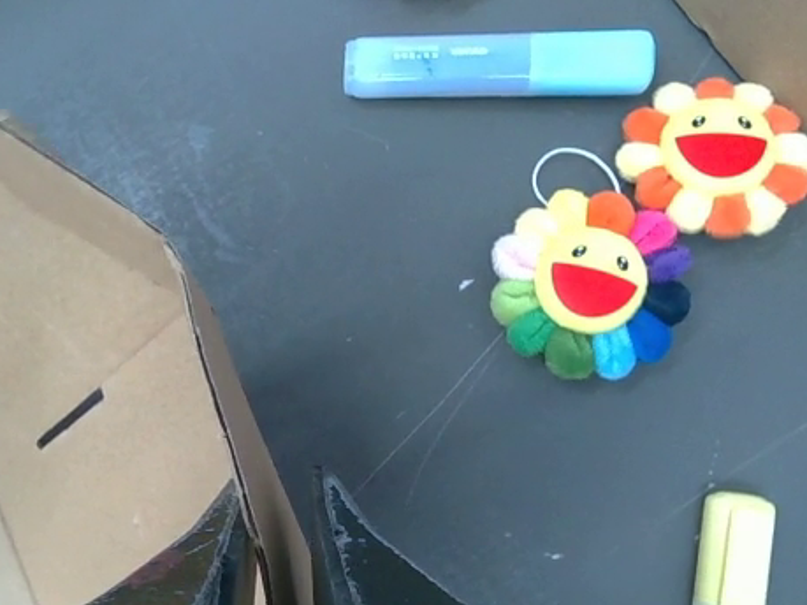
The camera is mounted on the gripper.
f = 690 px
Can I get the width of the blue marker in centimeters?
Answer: About 2.3cm.
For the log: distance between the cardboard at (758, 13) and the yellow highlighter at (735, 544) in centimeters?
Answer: About 19.2cm.
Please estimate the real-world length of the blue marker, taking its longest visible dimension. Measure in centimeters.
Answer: About 11.7cm.
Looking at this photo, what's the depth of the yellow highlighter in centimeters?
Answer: About 24.7cm.
